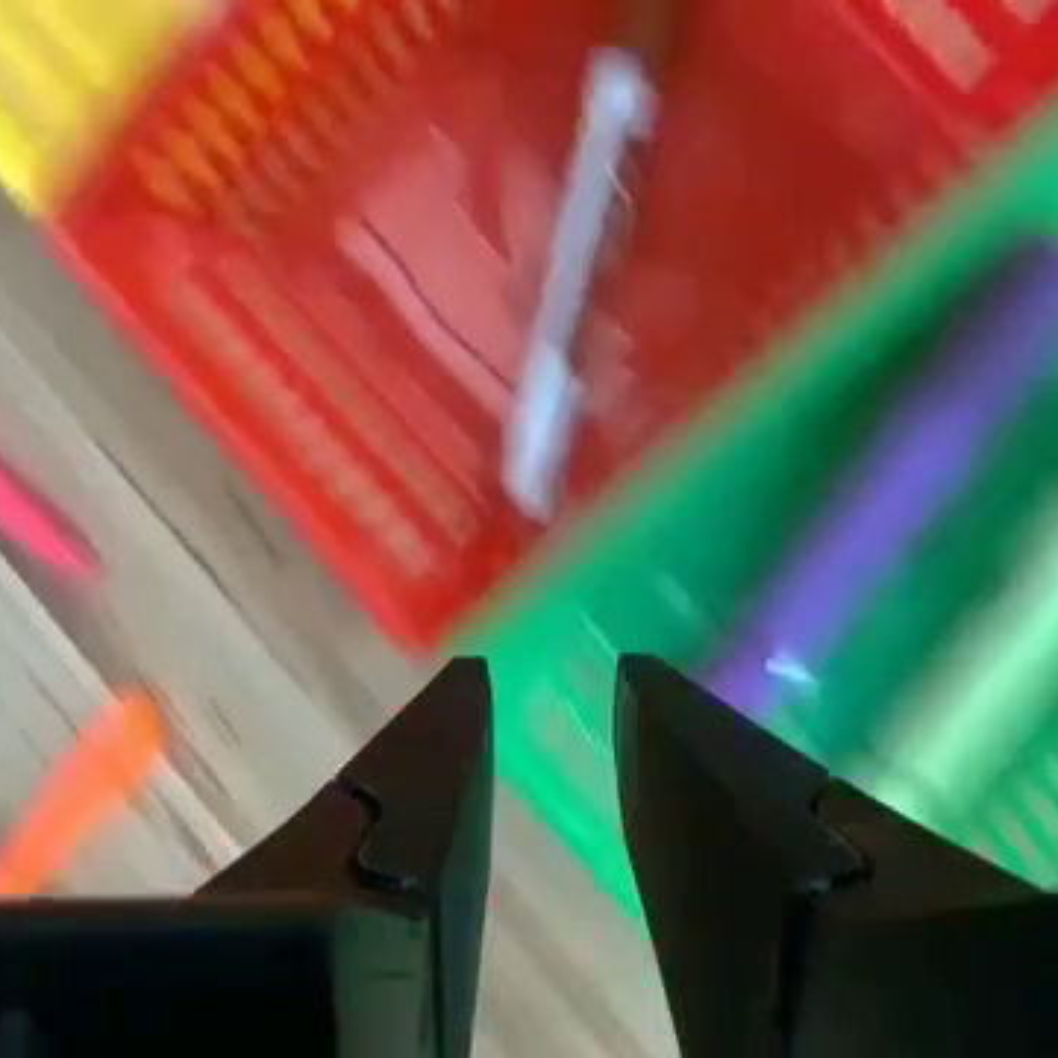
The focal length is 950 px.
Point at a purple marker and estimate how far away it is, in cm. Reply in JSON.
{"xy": [1012, 336], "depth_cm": 16.9}
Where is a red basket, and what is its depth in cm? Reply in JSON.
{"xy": [312, 207], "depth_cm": 21.4}
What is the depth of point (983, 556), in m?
0.188
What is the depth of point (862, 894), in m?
0.057
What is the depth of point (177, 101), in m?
0.169
